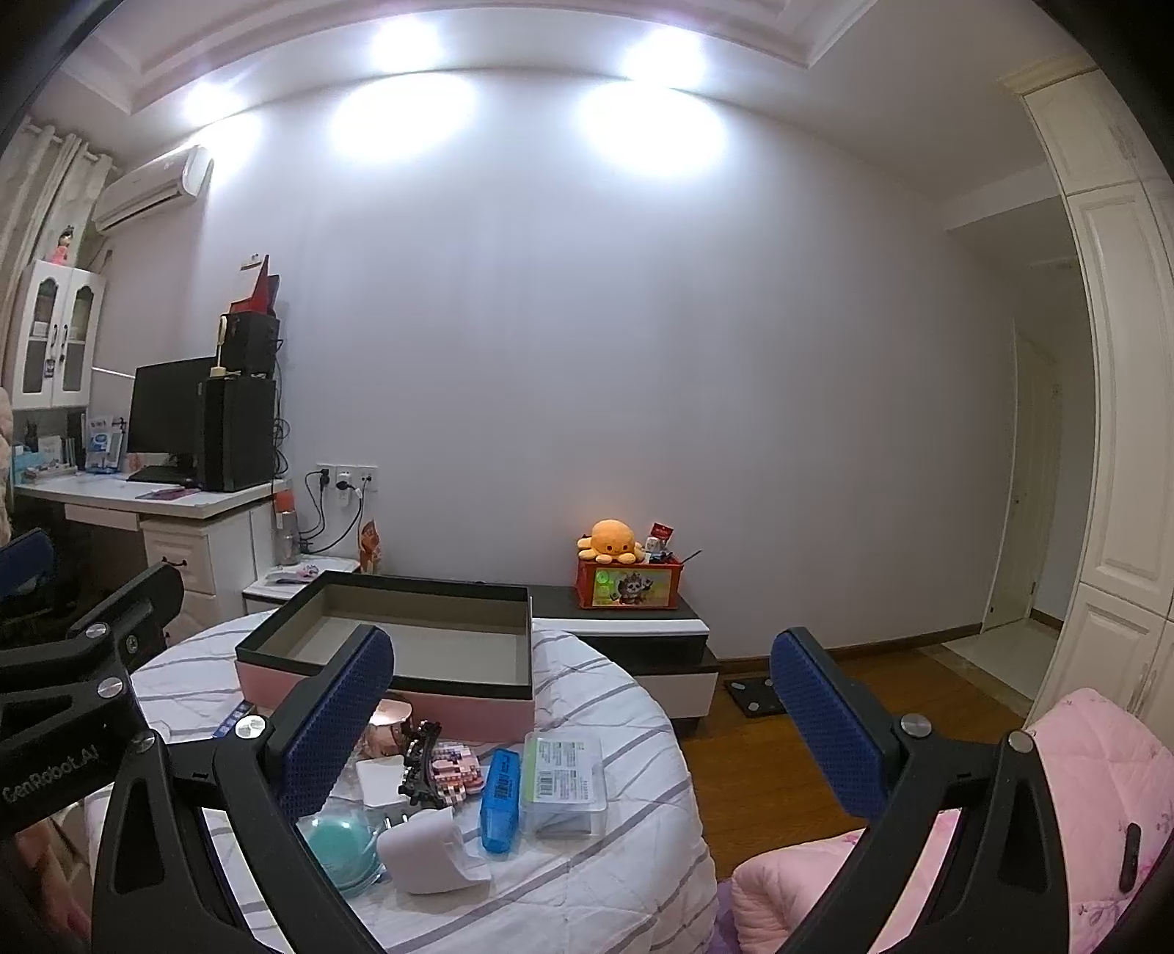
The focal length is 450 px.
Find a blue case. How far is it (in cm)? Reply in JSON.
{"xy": [503, 787], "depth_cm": 27.7}
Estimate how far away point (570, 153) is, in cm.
136.6
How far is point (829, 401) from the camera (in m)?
1.662
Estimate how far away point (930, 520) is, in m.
1.836
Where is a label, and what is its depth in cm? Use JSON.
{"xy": [560, 766], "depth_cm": 28.5}
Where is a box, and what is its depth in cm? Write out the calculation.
Pixel: (601, 584)
Edge pixels: (575, 585), (678, 586)
Apparent size = sqrt((678 - 575)^2 + (586 - 585)^2) = 103 px
Real size: about 34.2 cm
Depth = focal length * real size / apparent size = 450 * 34.2 / 103 = 149.4 cm
